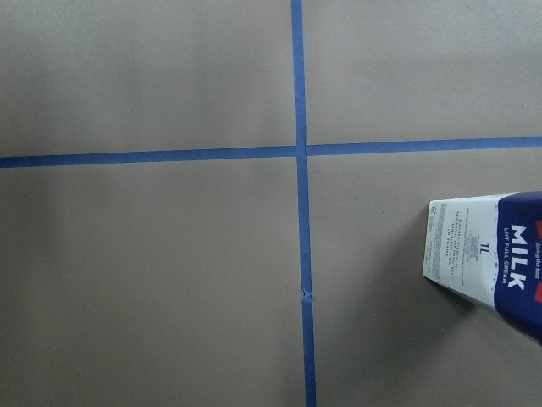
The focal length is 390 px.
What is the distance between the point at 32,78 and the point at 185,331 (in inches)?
10.76

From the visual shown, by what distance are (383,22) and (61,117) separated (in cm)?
30.8

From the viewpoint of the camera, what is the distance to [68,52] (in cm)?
36.2

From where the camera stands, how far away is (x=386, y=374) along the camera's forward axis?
36.6 centimetres

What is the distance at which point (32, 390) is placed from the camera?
1.205ft

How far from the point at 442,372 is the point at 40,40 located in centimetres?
48.3

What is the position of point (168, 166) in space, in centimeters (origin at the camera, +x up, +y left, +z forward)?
(3.6, 9.4, 36.3)

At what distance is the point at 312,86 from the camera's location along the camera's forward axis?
0.362 m

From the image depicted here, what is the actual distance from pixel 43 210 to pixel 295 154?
0.239 meters

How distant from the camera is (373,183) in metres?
0.363

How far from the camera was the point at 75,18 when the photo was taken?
0.361m

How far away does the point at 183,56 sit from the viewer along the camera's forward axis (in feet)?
1.186

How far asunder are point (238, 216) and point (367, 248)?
12.3cm

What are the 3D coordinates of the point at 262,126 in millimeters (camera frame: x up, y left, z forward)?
(73, 8, 362)

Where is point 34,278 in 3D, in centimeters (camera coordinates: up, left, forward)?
(-6.8, 22.1, 36.6)

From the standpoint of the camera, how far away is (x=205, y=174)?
1.192 feet

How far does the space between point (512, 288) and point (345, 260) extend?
0.147 metres

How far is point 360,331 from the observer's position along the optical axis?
0.365 m
